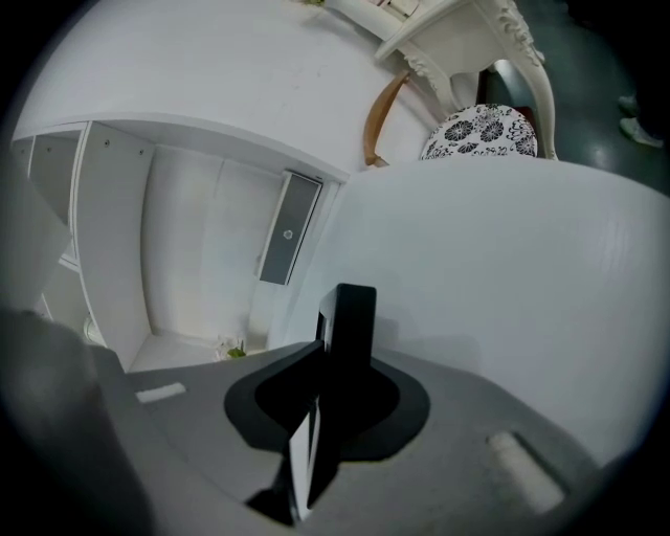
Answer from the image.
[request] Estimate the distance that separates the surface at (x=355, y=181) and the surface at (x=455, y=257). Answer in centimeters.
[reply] Roughly 18.6 centimeters.
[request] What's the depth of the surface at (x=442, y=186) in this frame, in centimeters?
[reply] Its depth is about 9.8 centimeters.
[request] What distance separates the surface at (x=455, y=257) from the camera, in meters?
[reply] It's about 0.084 meters away.
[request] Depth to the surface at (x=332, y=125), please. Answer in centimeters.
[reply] The surface at (x=332, y=125) sits about 37.6 centimeters away.
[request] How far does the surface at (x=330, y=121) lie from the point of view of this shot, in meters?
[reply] Around 0.371 meters.
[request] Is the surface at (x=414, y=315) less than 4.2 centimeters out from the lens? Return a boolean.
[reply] False
